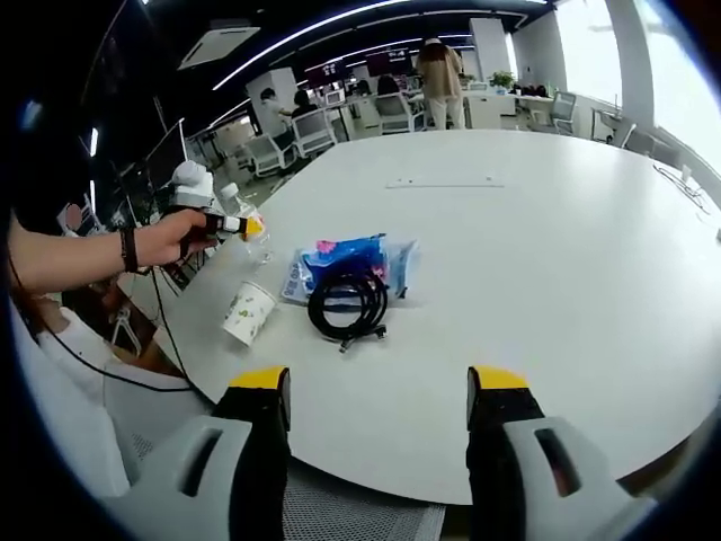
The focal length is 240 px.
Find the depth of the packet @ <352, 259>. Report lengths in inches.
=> 13.5
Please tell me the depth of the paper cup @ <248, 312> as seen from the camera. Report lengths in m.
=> 0.297
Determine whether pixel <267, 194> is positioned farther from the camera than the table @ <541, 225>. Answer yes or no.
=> Yes.
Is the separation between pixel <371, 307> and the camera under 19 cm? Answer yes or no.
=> No.
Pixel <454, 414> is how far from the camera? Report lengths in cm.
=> 18.6
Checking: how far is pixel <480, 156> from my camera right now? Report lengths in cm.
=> 62.1
